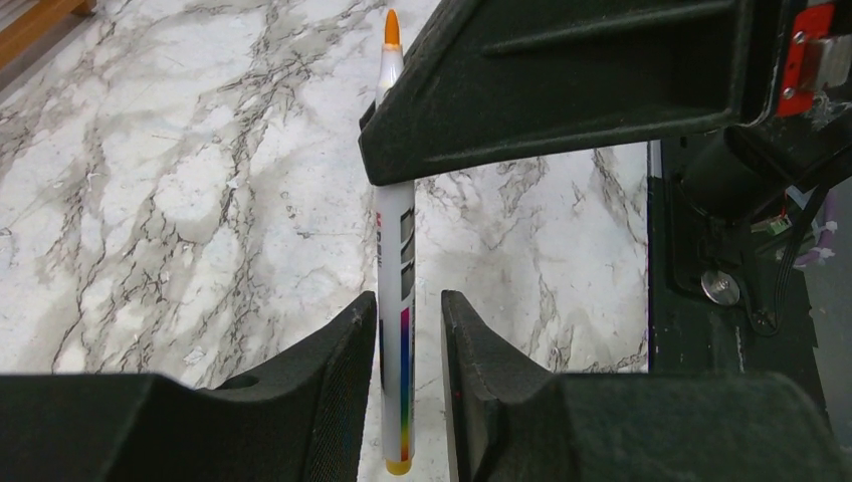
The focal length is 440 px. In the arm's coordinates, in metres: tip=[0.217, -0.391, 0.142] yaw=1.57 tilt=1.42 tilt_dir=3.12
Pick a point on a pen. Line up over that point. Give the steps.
Pen: at (395, 196)
Spot straight below the gripper: (408, 300)
Error right in the image ≈ -0.009 m
Error up in the image ≈ 0.003 m
Image right, in the arm's axes = (cos(yaw), sin(yaw)) = (cos(1.57), sin(1.57)) = (0.001, 1.000)
Image up, in the arm's axes = (-sin(yaw), cos(yaw)) = (-1.000, 0.001)
Move = error right * image right + error up * image up = -0.009 * (0.001, 1.000) + 0.003 * (-1.000, 0.001) = (-0.003, -0.009) m
New position = tip + move = (0.217, -0.391) + (-0.003, -0.009) = (0.214, -0.400) m
Distance to move = sqrt((-0.003)^2 + (-0.009)^2) = 0.009 m
Lined up before the move (within 0.02 m)? 0.009 < 0.02, so yes
